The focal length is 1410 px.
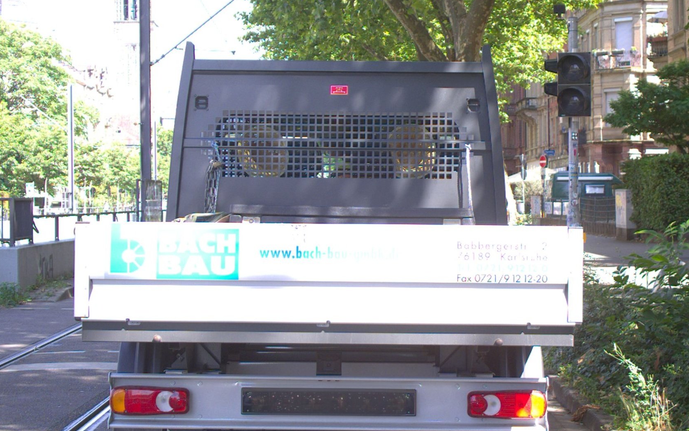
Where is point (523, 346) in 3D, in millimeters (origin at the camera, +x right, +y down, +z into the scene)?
(732, 535, 5756)

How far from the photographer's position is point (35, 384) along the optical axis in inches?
447

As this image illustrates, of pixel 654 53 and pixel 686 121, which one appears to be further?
pixel 654 53

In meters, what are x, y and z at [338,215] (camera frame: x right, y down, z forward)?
(-0.03, 0.00, 7.80)

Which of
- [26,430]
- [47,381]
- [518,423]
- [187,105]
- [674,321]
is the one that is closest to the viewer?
[518,423]

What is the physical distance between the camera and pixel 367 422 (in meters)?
6.20

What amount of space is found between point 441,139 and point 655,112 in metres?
34.3

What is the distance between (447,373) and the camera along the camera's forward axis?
22.6ft

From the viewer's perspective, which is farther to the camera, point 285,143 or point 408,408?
point 285,143

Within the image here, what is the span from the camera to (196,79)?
805 cm

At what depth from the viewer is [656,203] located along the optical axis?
4017 cm

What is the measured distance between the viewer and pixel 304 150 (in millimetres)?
8131

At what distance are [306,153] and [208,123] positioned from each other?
0.60 m

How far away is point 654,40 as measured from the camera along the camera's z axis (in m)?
78.1

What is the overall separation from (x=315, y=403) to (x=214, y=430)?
47cm

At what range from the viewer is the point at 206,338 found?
575 centimetres

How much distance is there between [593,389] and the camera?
33.3ft

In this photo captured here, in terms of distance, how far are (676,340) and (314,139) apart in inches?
126

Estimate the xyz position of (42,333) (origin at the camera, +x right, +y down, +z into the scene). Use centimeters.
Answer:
(-336, 130, 1566)

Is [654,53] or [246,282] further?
[654,53]

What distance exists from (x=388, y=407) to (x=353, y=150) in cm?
222

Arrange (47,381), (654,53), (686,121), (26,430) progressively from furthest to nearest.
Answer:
(654,53) → (686,121) → (47,381) → (26,430)

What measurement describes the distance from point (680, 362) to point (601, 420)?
0.73m
